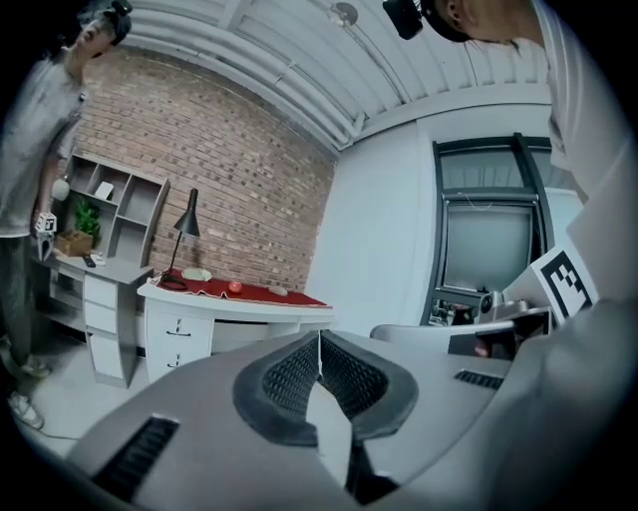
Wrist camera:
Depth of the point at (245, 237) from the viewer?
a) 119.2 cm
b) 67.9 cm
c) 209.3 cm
a
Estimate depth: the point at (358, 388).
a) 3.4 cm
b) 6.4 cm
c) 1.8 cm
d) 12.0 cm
b
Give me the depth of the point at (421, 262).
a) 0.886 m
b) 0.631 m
a
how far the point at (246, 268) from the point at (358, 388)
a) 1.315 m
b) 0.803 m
a
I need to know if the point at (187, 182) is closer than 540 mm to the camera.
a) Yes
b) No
b
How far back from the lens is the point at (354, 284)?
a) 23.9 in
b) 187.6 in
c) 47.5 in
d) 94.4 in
c
